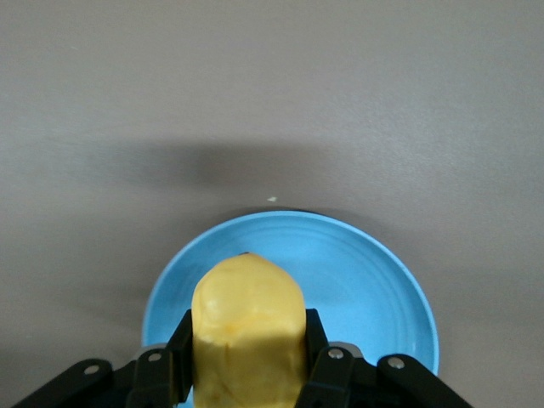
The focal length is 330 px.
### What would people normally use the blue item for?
Serving or holding food

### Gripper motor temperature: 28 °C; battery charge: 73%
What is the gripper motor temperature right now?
28 °C

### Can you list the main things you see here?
A blue plate, a yellow potato-like object and black gripper fingers

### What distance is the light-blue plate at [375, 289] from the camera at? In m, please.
Approximately 0.228 meters.

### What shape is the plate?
Round

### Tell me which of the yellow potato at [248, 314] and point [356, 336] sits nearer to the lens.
The yellow potato at [248, 314].

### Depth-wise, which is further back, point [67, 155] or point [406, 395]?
Point [67, 155].

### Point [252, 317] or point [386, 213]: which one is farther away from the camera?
Point [386, 213].

